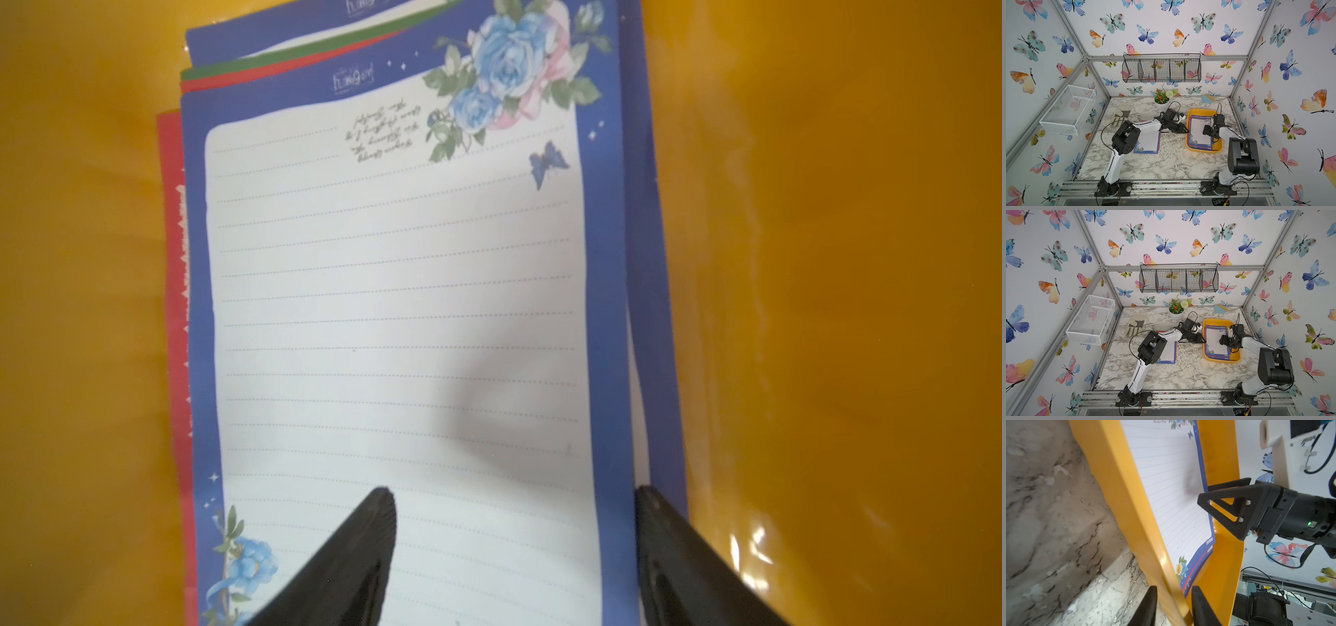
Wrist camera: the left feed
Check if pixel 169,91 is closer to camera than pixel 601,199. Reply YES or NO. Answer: NO
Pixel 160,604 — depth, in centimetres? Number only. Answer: 12.9
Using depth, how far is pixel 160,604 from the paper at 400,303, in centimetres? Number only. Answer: 13.9
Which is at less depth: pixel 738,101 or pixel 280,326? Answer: pixel 738,101
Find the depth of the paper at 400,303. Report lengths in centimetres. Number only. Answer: 11.8
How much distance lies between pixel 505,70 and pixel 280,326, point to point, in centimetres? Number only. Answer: 11.3
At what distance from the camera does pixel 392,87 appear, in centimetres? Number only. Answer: 11.6
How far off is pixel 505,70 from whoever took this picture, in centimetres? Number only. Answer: 10.5
